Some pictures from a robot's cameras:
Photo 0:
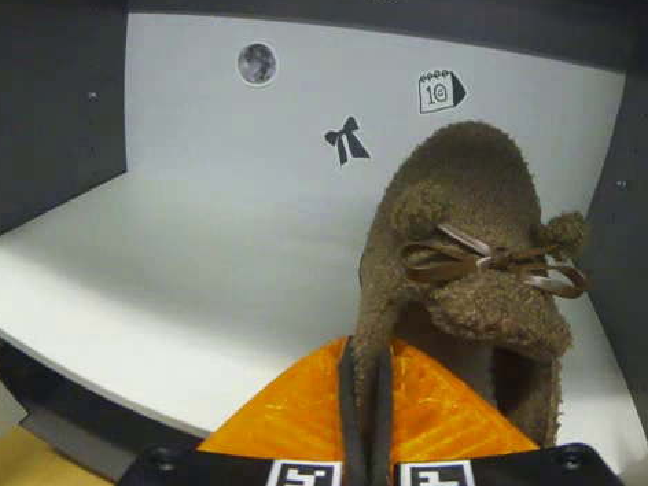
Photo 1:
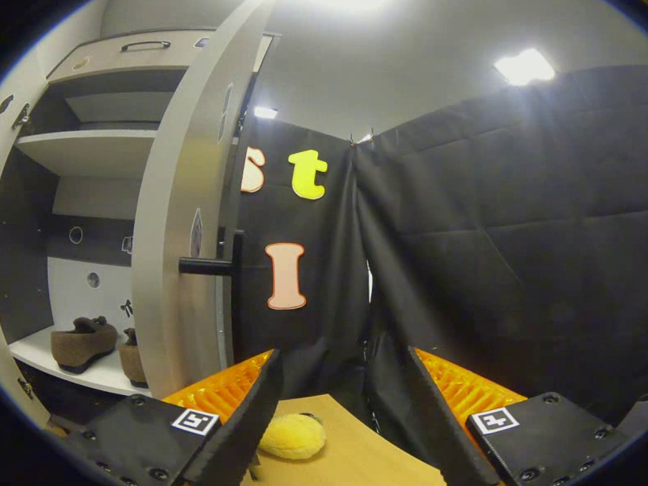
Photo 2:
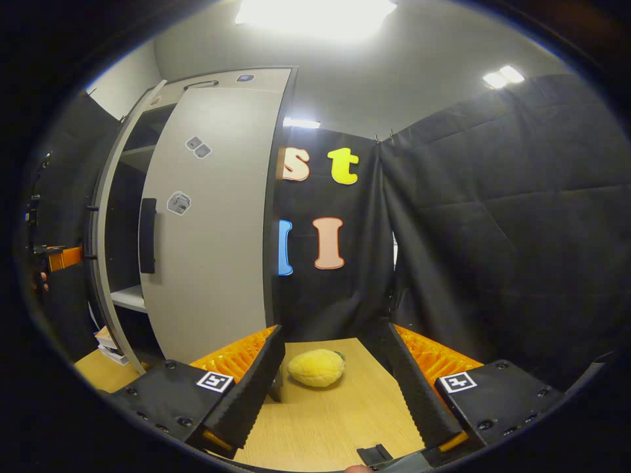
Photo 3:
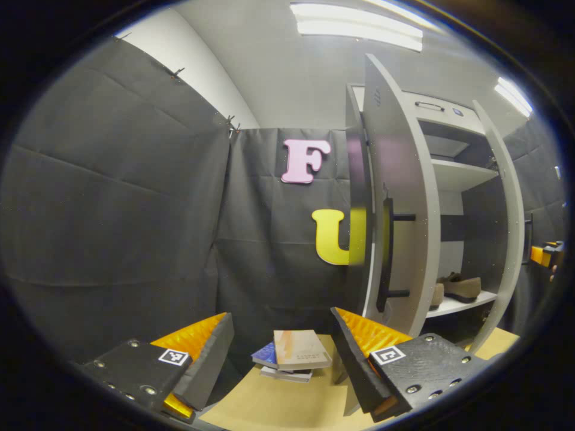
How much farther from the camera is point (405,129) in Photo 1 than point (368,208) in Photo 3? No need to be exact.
645 millimetres

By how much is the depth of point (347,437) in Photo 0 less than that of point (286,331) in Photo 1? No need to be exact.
1009 millimetres

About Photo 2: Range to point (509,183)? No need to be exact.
493 millimetres

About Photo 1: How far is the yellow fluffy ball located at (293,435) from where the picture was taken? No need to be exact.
452 millimetres

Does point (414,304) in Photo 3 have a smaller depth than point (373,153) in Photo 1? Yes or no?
yes

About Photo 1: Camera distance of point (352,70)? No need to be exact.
1191 millimetres

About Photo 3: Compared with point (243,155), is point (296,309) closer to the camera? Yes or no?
yes

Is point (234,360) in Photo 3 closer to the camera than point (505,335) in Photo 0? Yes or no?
no

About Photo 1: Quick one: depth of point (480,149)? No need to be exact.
778 millimetres

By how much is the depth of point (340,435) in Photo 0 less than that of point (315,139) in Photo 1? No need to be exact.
1207 millimetres

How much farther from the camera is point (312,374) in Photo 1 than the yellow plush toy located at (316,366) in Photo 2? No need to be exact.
614 millimetres

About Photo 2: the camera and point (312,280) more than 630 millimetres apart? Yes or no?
yes

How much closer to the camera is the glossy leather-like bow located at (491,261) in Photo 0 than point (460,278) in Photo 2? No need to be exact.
564 millimetres

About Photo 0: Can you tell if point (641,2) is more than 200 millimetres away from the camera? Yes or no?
yes

